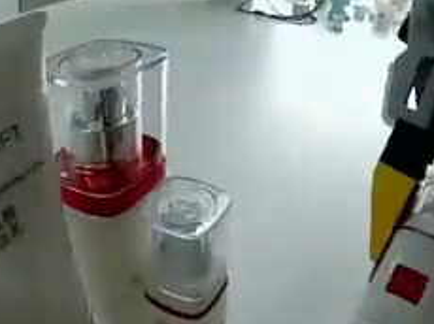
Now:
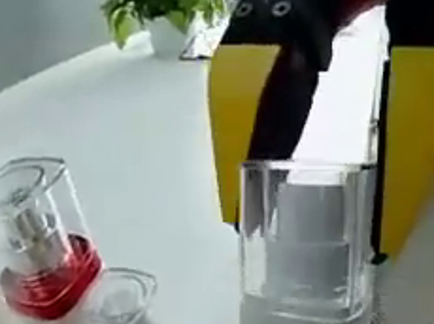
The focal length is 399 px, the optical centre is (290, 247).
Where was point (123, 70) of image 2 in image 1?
[177, 9]
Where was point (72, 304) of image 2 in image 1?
[128, 205]
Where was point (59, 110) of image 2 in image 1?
[108, 31]
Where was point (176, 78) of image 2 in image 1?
[231, 29]
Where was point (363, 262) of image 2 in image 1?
moved
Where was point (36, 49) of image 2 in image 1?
out of view
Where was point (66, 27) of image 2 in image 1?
out of view
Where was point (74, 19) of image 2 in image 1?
out of view
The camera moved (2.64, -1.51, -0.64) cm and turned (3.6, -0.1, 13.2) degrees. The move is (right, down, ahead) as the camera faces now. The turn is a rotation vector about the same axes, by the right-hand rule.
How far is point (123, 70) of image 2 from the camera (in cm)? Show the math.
In image 1: (177, 9)
Lens distortion: too large to triangulate
Depth by eye ≈ 94.6 cm
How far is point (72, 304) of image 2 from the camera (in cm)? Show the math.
In image 1: (128, 205)
Lens distortion: too large to triangulate
Depth by eye ≈ 13.2 cm
